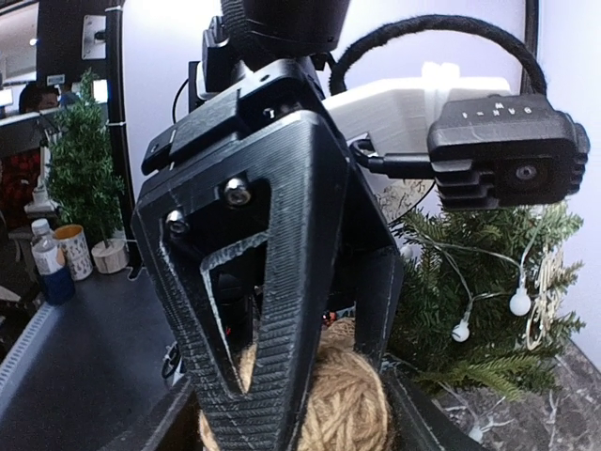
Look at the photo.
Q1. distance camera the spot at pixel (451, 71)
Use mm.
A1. The spot at pixel (451, 71) sits about 92 mm away.

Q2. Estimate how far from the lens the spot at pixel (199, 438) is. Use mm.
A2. Estimated at 72 mm.

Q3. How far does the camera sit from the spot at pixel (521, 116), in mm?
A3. Maybe 75 mm.

